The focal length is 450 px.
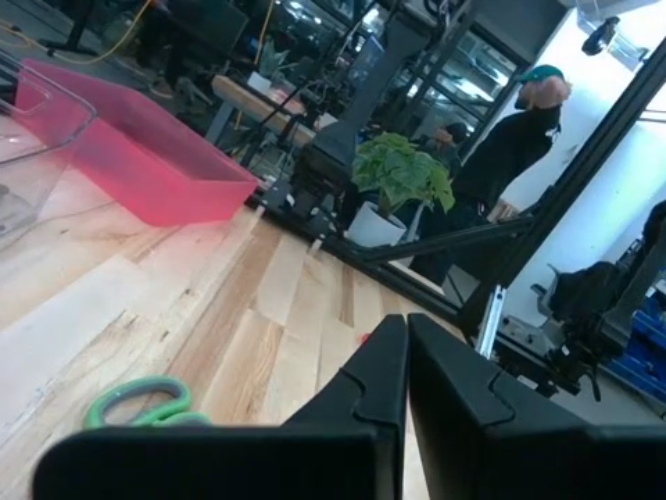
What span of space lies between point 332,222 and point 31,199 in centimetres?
46.9

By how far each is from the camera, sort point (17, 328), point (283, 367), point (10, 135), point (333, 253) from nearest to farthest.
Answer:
1. point (17, 328)
2. point (283, 367)
3. point (10, 135)
4. point (333, 253)

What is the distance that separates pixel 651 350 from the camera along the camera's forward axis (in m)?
3.952

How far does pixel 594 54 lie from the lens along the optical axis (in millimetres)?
3524

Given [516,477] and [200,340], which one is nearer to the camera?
[516,477]

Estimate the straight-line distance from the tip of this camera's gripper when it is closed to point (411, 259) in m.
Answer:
0.759

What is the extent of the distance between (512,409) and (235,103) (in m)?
1.973

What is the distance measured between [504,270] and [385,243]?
0.218 meters

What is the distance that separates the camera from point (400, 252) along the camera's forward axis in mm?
781

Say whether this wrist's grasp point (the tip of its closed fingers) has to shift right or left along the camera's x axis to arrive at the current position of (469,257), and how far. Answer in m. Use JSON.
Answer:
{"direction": "right", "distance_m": 0.238}

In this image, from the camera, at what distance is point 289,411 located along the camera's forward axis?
376 mm

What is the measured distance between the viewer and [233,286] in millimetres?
504

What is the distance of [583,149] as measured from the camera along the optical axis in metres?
0.705

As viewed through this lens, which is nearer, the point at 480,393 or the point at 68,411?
the point at 480,393

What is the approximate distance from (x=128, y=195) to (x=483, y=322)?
56.1cm

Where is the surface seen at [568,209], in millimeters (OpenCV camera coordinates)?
(396, -69, 723)

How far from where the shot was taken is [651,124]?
3.313m

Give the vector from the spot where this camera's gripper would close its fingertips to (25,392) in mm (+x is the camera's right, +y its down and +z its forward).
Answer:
(-197, 63, 165)

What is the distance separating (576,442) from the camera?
0.035m

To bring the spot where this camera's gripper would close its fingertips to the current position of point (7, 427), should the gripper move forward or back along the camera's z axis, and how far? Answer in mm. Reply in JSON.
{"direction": "forward", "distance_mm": 143}

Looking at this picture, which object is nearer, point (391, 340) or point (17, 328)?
point (391, 340)

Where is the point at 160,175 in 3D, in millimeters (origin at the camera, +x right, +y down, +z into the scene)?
(-185, -80, 501)

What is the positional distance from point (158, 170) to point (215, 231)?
0.403ft

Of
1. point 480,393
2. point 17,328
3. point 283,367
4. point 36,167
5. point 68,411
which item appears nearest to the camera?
point 480,393

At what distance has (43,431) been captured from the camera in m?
0.259

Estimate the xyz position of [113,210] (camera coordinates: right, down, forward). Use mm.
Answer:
(-236, -43, 504)

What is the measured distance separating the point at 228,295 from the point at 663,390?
4.753m
